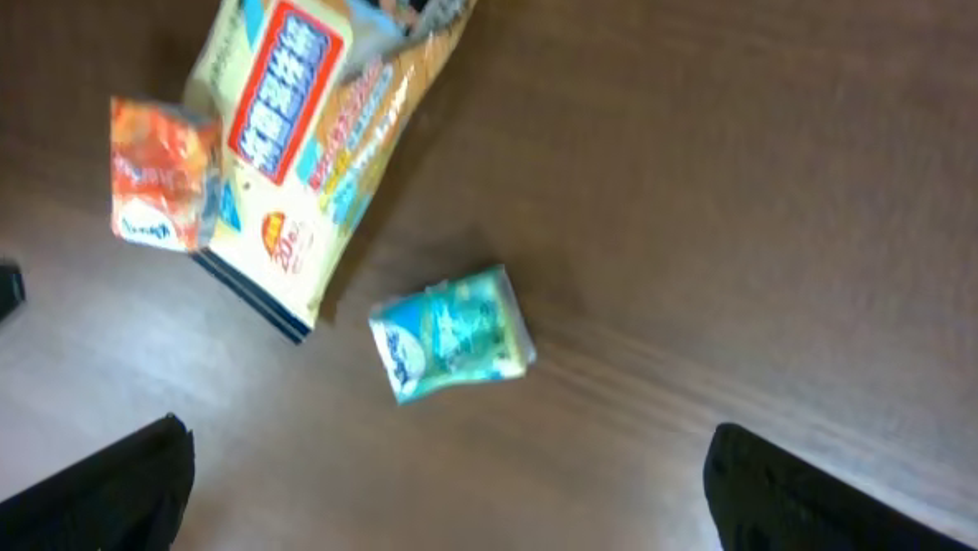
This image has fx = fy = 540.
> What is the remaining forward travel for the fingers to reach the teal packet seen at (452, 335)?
roughly 15.0 centimeters
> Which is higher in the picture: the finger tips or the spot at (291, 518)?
the finger tips
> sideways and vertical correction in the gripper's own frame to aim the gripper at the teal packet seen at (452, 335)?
0.2 centimeters to the right / 7.5 centimeters down
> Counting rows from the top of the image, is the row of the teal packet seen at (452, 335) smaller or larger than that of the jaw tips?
smaller
